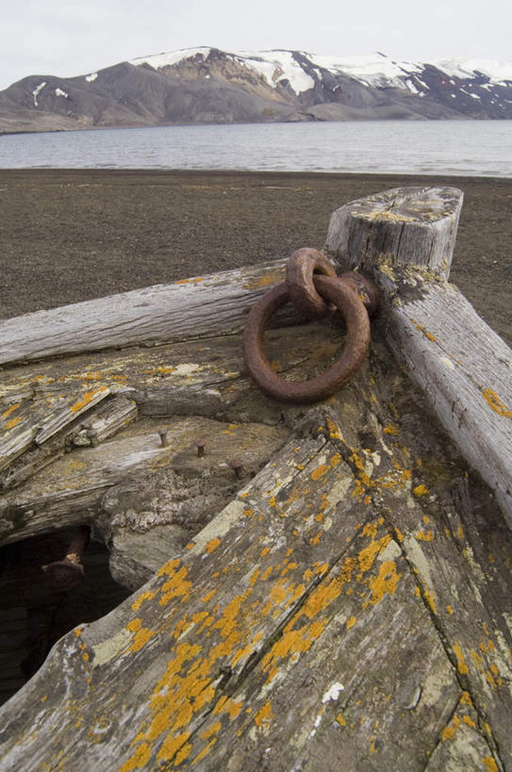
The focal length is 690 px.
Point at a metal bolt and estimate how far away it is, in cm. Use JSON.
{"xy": [70, 561], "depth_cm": 72.9}
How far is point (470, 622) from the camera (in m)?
0.578
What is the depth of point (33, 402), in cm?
80.2
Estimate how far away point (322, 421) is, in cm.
70.9
